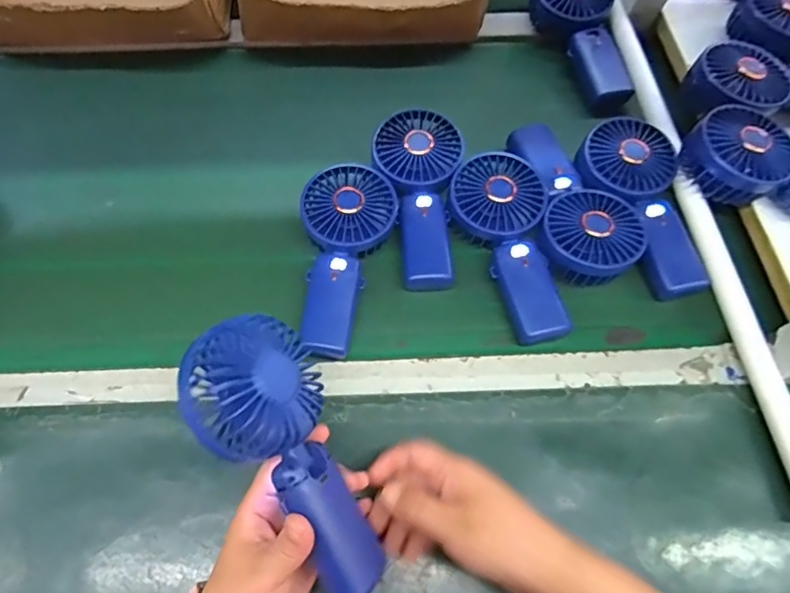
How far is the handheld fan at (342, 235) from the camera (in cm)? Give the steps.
Edge pixels: (342, 164), (342, 359)
Physical size ≈ 17.9 cm
Apparent size = 359 − 164 = 195 px
Focal length ≈ 520 px
Distance = focal length × physical size ÷ apparent size = 520 × 17.9 ÷ 195 = 47.7 cm
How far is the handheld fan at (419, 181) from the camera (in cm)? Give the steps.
Edge pixels: (418, 108), (418, 290)
Physical size ≈ 17.7 cm
Apparent size = 290 − 108 = 182 px
Distance = focal length × physical size ÷ apparent size = 520 × 17.7 ÷ 182 = 50.6 cm
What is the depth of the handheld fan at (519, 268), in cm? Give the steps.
Edge pixels: (472, 156), (567, 333)
Physical size ≈ 18.4 cm
Apparent size = √((567 − 472)² + (333 − 156)²) = 201 px
Distance = focal length × physical size ÷ apparent size = 520 × 18.4 ÷ 201 = 47.6 cm
